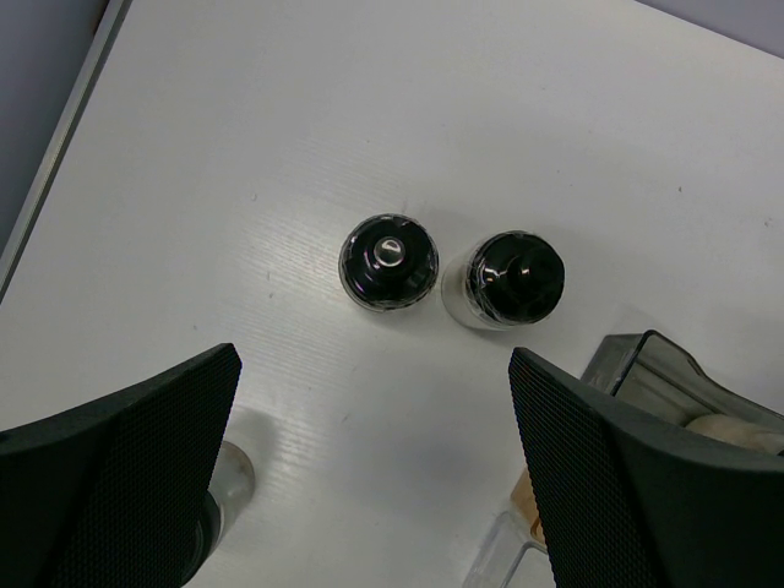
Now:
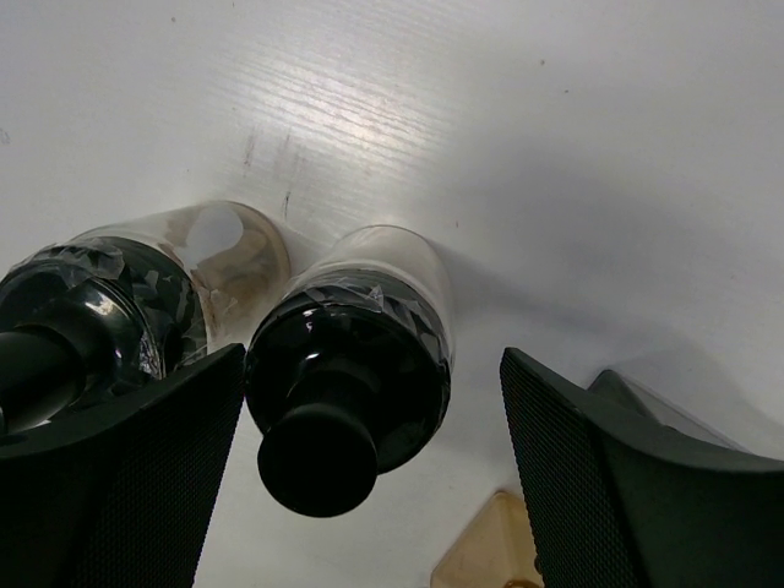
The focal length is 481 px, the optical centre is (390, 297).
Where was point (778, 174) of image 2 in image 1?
[675, 226]
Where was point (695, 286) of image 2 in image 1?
[647, 284]
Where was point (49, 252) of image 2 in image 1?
[382, 215]
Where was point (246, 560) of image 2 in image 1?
[373, 499]
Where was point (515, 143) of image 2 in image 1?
[548, 208]
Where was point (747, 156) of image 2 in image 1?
[659, 217]
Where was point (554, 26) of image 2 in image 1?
[563, 155]
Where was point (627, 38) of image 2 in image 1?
[597, 162]
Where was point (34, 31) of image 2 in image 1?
[289, 142]
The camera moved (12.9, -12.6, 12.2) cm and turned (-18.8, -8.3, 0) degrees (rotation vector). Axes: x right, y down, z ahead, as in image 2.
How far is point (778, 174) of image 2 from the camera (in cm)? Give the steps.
Same point in image 1: (675, 226)
Lens distortion: small
Without the rotation = (675, 226) rotated by (18.8, 8.3, 0) degrees = (823, 30)
Disparity in y = 30 - 174 = -144 px
Pixels from centre = 30 - 297 = -267 px
Depth = (focal length · move down - pixels from centre · move ahead) / disparity = (481 · (-12.6) - (-267) · 12.2) / (-144) = (-6060.6 - (-3257.4)) / (-144) = -2803.2 / (-144) = 19.5 cm
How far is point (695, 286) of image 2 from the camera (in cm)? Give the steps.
Same point in image 1: (647, 284)
Lens distortion: small
Without the rotation = (647, 284) rotated by (18.8, 8.3, 0) degrees = (768, 108)
Disparity in y = 108 - 286 = -178 px
Pixels from centre = 108 - 297 = -189 px
Depth = (focal length · move down - pixels from centre · move ahead) / disparity = (481 · (-12.6) - (-189) · 12.2) / (-178) = (-6060.6 - (-2305.8)) / (-178) = -3754.8 / (-178) = 21.1 cm
